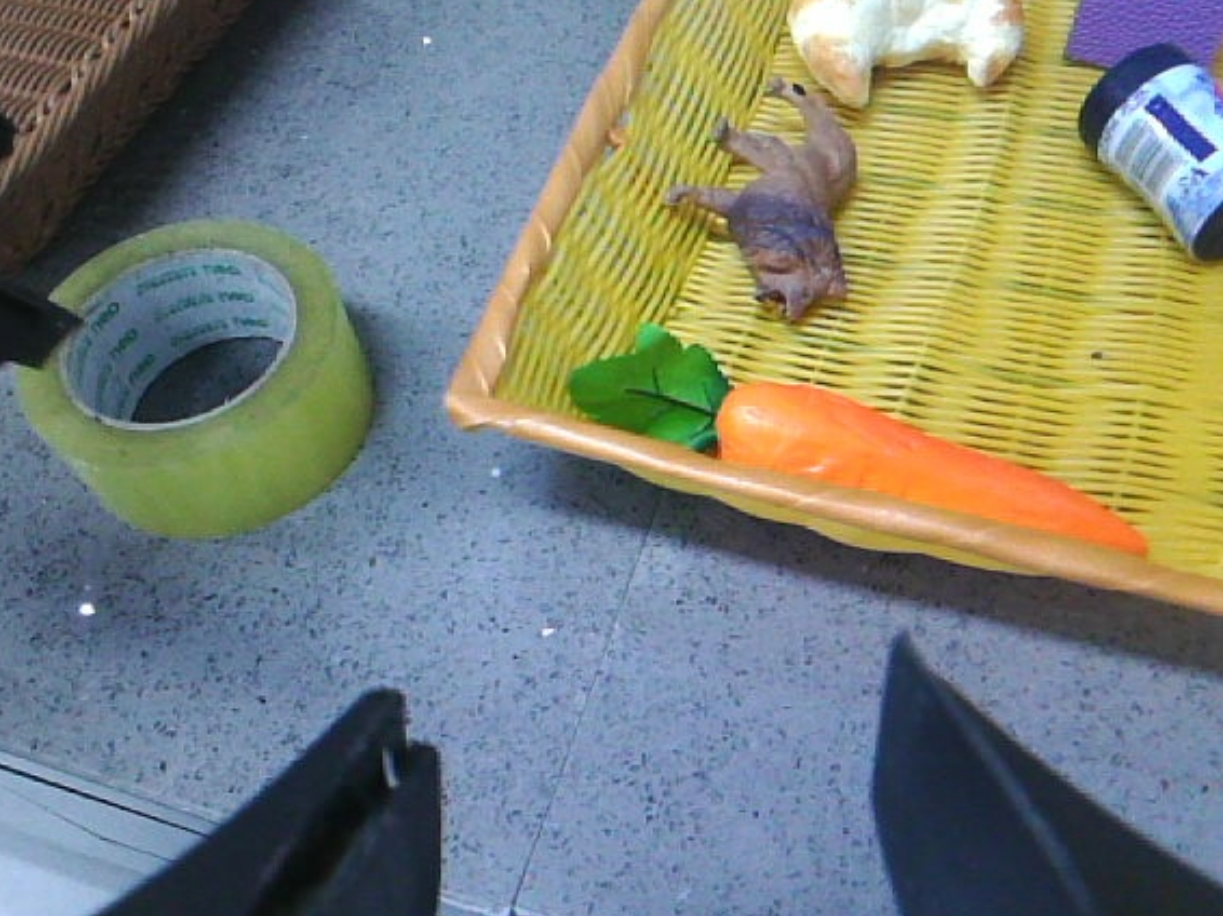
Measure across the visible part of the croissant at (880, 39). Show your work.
Real size ≈ 9.5 cm
Opposite edges: (794, 39), (1020, 39)
Size in the image = 1020 − 794 = 226 px
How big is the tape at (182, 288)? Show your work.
Real size ≈ 11.6 cm
Opposite edges: (136, 239), (252, 528)
Size in the image = √((252 − 136)² + (528 − 239)²) = 311 px
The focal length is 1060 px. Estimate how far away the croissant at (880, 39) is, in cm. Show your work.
Depth = focal length × real size ÷ size in the image = 1060 × 9.5 ÷ 226 = 44.6 cm
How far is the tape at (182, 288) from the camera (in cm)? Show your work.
Depth = focal length × real size ÷ size in the image = 1060 × 11.6 ÷ 311 = 39.5 cm
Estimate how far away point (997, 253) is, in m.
0.426
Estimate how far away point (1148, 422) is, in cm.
37.9
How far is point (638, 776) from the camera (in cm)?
32.8
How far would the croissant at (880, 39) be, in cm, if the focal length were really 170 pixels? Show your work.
Depth = focal length × real size ÷ size in the image = 170 × 9.5 ÷ 226 = 7.1 cm
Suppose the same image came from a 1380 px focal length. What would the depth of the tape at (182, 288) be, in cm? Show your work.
Depth = focal length × real size ÷ size in the image = 1380 × 11.6 ÷ 311 = 51.5 cm
